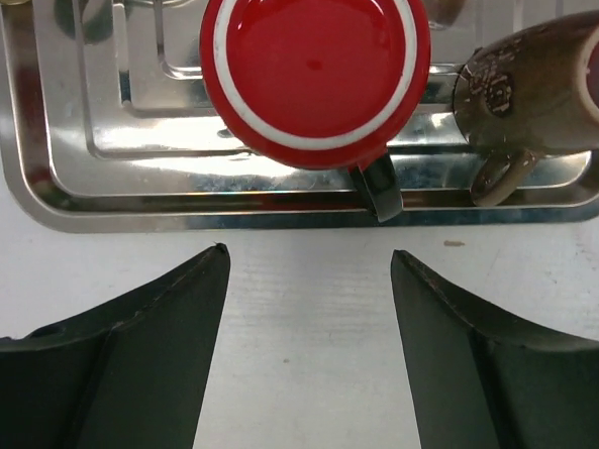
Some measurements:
Sweeping the brown mug at pixel 558,88 away from the red mug at pixel 315,50 means moving it which way in the image, right or left?

Right

Does the brown mug at pixel 558,88 sit sideways between the red mug at pixel 315,50 and the image's right edge?

Yes

